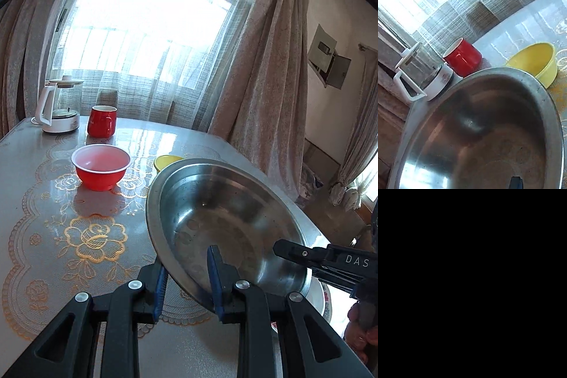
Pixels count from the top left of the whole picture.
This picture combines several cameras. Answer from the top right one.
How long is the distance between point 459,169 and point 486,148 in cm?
3.7

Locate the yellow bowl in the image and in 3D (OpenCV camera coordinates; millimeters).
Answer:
[536, 63], at (112, -58, 376)

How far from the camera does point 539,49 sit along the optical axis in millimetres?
362

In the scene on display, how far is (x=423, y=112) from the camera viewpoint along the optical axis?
0.714 metres

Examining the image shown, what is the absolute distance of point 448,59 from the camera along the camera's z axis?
607mm

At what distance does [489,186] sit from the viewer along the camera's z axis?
17.2cm

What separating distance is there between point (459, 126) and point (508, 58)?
34.6 centimetres

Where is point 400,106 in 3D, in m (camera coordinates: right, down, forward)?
(-0.463, 0.060, 1.308)

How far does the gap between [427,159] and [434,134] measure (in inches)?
1.04

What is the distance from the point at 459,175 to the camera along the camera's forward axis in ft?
0.656

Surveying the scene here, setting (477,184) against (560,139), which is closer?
(560,139)

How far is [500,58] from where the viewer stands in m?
0.546

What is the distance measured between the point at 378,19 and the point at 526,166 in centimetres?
118.8

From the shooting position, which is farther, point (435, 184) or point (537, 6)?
point (537, 6)

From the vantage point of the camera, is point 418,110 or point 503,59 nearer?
point 503,59

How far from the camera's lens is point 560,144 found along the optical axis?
0.093 m

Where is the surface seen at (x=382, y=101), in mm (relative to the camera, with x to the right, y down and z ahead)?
(-578, 27, 1280)

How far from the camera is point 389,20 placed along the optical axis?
3.580ft
